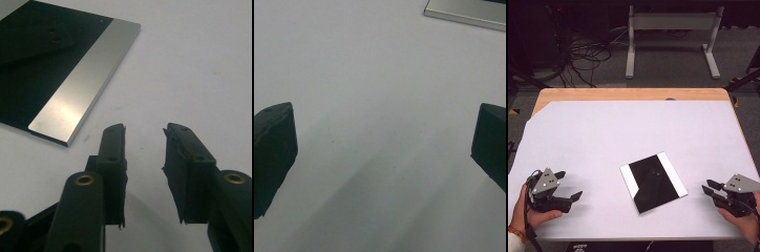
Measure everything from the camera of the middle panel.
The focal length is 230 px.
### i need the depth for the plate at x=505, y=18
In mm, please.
210 millimetres, roughly.

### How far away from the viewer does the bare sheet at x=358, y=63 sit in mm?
179 millimetres or so.

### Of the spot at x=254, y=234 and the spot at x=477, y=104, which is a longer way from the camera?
I think the spot at x=477, y=104.

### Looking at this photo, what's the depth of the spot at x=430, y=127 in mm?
The spot at x=430, y=127 sits about 146 millimetres away.

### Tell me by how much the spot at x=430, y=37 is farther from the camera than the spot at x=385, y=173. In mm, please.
Depth difference is 67 millimetres.

